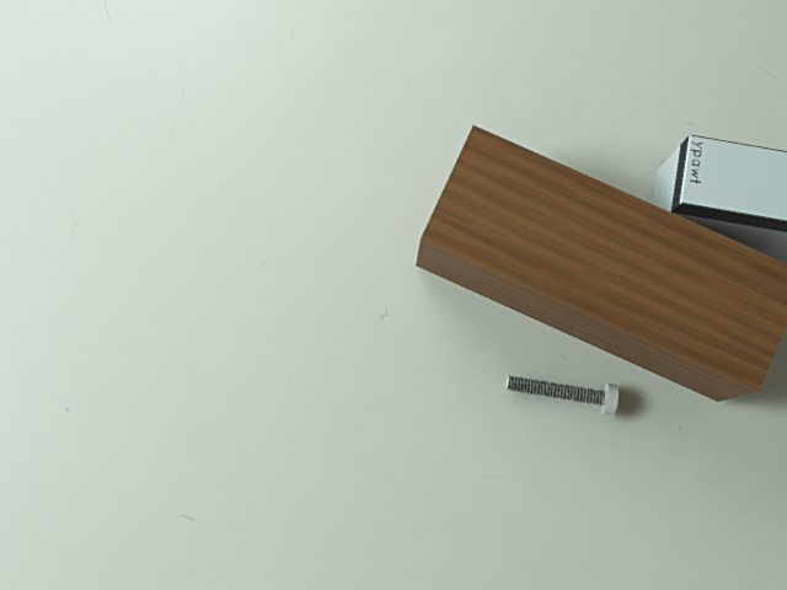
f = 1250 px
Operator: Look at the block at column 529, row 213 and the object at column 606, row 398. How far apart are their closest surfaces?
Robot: 14 millimeters
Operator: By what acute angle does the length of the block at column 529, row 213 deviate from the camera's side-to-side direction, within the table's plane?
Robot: 25°
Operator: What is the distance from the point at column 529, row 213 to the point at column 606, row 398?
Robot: 104 millimeters
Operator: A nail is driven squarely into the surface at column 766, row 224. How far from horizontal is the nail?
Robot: 1°
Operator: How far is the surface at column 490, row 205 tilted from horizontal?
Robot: 0°
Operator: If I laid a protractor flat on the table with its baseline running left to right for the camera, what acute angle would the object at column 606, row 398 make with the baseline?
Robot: 9°
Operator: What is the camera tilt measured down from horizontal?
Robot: 81°
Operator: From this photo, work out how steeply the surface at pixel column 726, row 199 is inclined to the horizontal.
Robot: 0°
